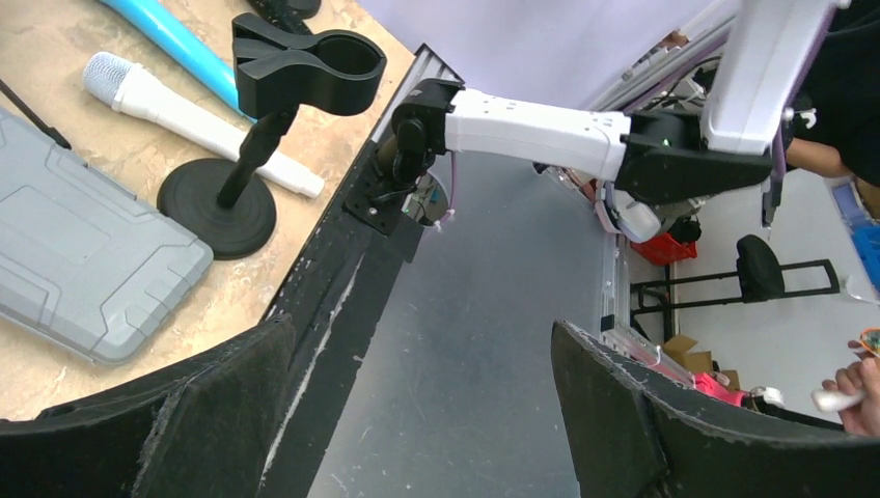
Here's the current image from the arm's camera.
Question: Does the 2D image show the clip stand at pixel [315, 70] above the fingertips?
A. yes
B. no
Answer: A.

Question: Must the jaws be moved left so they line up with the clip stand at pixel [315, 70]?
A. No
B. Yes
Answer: B.

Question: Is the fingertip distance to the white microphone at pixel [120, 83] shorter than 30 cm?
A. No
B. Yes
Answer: A.

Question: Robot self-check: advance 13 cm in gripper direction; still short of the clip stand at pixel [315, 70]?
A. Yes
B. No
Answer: A.

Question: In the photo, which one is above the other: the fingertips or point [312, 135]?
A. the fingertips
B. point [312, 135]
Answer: B.

